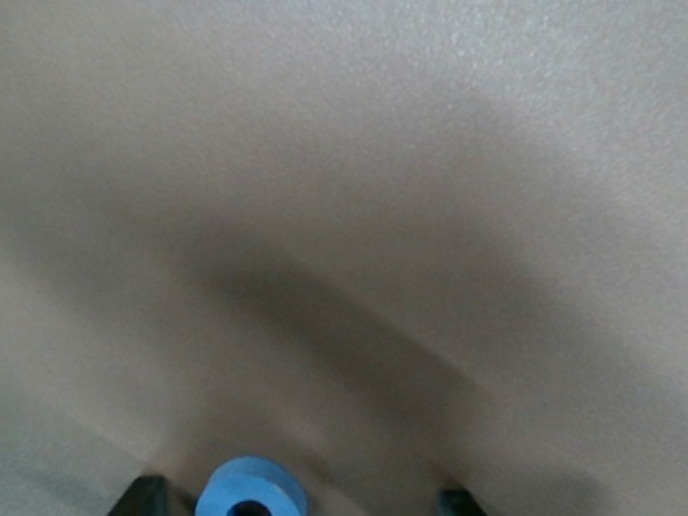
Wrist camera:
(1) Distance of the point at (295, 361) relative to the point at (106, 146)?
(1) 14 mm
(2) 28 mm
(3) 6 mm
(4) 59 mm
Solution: 4
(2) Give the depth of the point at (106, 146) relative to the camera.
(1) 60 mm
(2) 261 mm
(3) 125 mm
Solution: 3
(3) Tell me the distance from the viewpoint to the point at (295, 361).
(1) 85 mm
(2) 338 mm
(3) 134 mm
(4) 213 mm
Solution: 3
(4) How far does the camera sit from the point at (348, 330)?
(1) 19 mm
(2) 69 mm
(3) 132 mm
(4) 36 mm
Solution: 3
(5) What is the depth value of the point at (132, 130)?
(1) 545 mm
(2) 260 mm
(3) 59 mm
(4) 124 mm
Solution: 4
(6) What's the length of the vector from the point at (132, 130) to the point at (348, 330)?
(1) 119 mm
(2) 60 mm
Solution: 2
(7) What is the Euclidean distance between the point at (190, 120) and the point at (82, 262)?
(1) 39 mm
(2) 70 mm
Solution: 1
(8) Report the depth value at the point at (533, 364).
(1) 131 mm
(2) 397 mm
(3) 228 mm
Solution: 1
